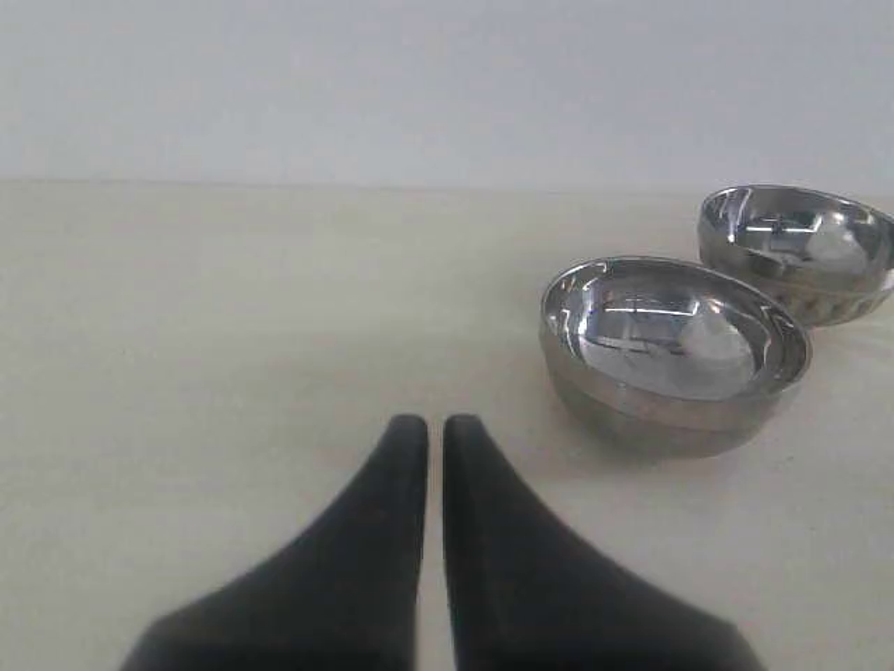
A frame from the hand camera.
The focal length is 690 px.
**Of the two, the smooth steel bowl at pixel column 675, row 352 and the fluted bowl at pixel column 798, row 248, which is closest to the camera?
A: the smooth steel bowl B: the fluted bowl**
A

**Give me the width of the smooth steel bowl at pixel column 675, row 352, please.
A: 133 millimeters B: 210 millimeters C: 332 millimeters D: 84 millimeters**
A

